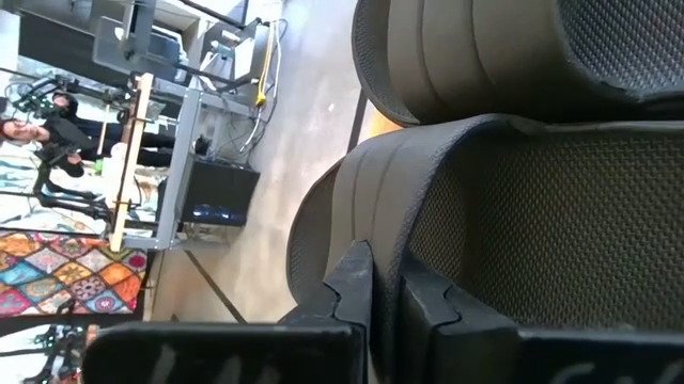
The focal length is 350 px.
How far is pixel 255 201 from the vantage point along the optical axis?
274.4 centimetres

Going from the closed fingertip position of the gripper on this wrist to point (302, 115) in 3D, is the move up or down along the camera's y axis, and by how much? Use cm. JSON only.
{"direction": "up", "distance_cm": 56.2}

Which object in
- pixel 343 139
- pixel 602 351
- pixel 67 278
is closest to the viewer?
pixel 602 351

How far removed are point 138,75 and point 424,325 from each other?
3.31m

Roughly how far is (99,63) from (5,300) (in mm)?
3430

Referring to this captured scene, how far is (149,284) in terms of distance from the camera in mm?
4911

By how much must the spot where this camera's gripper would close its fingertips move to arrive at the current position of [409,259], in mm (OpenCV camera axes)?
(6, -3, -22)

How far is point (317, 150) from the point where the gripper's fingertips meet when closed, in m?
2.05

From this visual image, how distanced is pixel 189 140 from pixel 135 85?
1.945ft

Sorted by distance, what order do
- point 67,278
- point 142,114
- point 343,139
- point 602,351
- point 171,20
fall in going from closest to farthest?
1. point 602,351
2. point 343,139
3. point 142,114
4. point 171,20
5. point 67,278

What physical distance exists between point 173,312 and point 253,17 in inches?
135.16

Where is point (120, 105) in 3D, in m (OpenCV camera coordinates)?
(-1.876, -0.758, 2.858)

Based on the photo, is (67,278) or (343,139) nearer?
(343,139)

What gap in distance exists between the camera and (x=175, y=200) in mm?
2748

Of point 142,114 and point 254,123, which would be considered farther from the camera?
point 254,123

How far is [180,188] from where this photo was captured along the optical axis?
2.70 metres

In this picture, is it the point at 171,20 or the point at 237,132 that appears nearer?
the point at 237,132

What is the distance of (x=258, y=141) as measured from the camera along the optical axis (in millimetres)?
2895

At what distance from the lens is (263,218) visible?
8.526 feet

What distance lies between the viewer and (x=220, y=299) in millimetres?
3040

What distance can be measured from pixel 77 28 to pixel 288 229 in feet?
7.48

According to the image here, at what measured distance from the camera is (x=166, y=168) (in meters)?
3.02

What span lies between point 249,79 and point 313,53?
75.9 centimetres

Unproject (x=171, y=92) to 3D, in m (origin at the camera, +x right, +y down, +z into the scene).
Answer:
(-1.337, -0.799, 2.646)

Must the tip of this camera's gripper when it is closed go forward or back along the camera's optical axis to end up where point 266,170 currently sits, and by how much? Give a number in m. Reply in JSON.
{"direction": "forward", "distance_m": 2.569}

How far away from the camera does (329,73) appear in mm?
2160

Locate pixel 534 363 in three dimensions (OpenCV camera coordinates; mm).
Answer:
(20, 17, 35)
